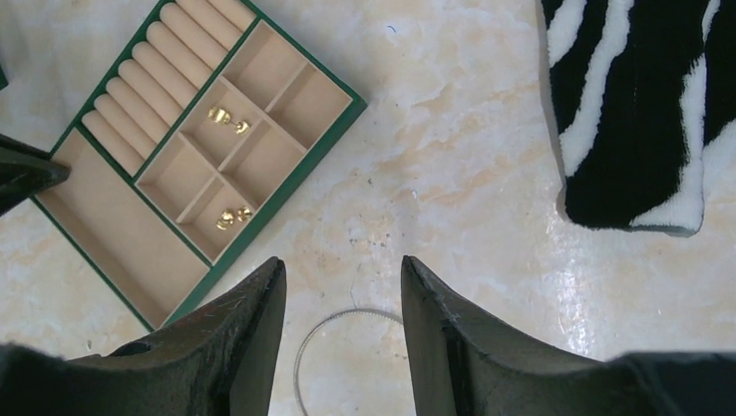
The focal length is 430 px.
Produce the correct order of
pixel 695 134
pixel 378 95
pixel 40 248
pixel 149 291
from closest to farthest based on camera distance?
pixel 695 134 < pixel 378 95 < pixel 149 291 < pixel 40 248

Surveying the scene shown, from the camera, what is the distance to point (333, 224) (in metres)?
0.293

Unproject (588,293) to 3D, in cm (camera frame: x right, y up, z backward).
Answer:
(13.2, -5.1, -26.2)

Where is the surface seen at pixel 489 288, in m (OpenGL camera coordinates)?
(0.076, -0.051, -0.274)

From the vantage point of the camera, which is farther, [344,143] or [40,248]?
[40,248]

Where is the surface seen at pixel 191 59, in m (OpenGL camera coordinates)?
(-0.121, 0.102, -0.289)

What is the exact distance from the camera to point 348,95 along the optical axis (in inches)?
11.07

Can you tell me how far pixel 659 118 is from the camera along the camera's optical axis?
8.42 inches

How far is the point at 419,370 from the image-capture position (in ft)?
0.372

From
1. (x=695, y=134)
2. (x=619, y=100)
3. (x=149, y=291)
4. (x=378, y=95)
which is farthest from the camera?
(x=149, y=291)

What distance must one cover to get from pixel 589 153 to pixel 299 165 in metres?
0.171

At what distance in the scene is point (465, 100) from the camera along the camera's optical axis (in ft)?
0.893

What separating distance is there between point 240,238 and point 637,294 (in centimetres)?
24.8

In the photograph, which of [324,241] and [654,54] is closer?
[654,54]

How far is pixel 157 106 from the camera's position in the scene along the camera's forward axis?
0.293m

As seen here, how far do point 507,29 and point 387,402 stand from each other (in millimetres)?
252

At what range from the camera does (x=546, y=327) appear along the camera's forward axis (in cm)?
26.8

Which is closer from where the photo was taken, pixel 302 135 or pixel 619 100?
pixel 619 100

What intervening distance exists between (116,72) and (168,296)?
0.166 meters

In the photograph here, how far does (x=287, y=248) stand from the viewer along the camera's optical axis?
30.0 centimetres

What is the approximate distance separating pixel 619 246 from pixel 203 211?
27.0 centimetres

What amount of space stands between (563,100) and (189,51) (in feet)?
0.793

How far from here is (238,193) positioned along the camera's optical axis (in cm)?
29.1
